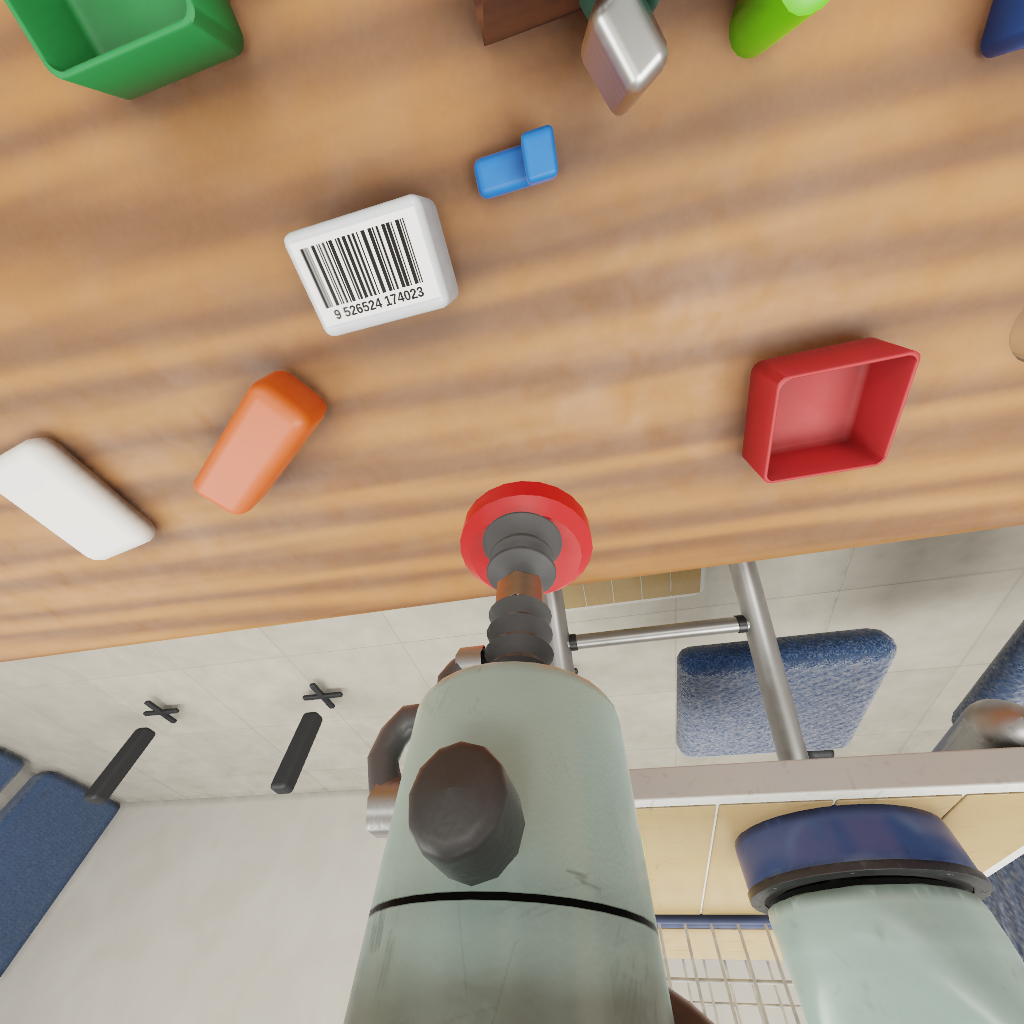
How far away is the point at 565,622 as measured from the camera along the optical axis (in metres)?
0.899

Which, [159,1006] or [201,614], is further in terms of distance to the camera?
[159,1006]

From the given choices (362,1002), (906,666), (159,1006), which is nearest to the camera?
(362,1002)

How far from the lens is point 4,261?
0.295 meters

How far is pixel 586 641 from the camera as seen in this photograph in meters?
0.877

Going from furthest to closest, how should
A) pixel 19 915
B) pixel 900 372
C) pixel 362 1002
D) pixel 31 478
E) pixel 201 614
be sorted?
pixel 19 915 → pixel 201 614 → pixel 31 478 → pixel 900 372 → pixel 362 1002

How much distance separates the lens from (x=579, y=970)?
1.60 inches

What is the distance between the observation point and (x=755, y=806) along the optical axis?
12.82 inches

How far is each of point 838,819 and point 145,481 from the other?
0.693 meters

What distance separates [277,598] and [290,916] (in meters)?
3.081

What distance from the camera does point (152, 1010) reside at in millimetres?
2144

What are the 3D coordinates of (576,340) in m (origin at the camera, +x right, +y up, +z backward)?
(0.051, 0.134, -0.311)

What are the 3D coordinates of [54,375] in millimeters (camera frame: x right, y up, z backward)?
(-396, 118, -344)

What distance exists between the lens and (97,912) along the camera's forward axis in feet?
8.461

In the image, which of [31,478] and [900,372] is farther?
[31,478]

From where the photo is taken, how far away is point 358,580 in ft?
1.566

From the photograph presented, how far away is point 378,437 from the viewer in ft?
1.202

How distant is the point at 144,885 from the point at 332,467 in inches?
160.62

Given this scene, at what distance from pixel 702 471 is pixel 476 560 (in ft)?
1.031

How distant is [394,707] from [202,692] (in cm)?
102.9

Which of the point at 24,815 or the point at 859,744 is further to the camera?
the point at 24,815

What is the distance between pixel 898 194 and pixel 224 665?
8.476 ft

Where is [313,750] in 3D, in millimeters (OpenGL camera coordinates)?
(-1242, -1492, -2484)
